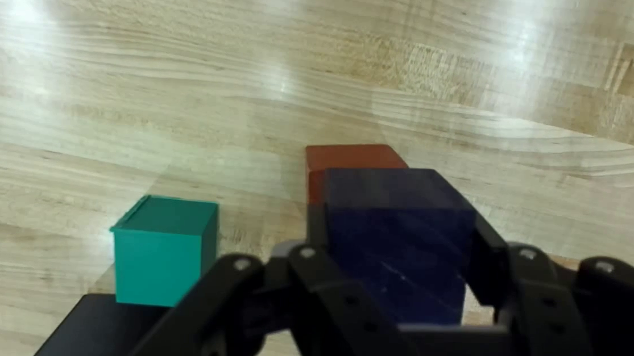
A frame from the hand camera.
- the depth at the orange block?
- 225mm.
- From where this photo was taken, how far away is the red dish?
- No red dish visible.
